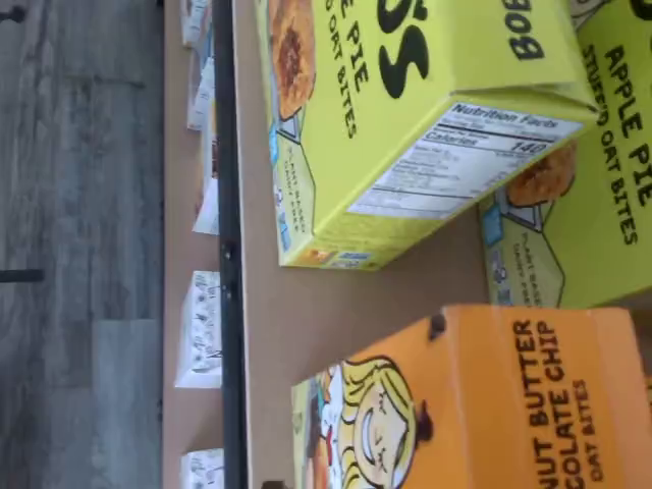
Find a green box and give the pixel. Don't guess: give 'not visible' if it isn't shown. column 408, row 111
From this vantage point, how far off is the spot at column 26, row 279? Approximately 92.3 centimetres
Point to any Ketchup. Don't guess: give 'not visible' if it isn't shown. not visible
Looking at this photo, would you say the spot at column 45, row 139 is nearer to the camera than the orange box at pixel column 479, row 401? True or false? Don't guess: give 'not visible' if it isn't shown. False
